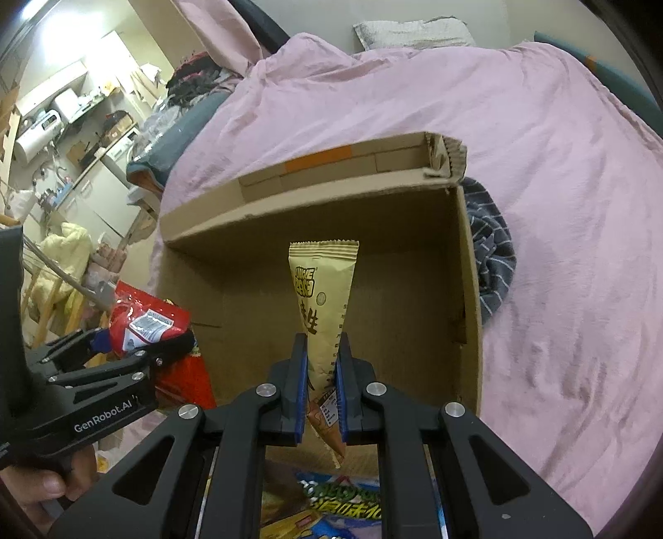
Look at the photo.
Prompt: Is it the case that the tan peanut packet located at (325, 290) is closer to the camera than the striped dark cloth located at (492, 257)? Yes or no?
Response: yes

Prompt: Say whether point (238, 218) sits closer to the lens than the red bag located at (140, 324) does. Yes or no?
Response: no

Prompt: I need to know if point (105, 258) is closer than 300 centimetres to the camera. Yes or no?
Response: yes

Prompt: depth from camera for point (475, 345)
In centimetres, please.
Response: roughly 12 centimetres

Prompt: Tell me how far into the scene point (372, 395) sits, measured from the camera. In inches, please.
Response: roughly 3 inches

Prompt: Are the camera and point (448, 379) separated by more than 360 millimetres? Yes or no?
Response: no

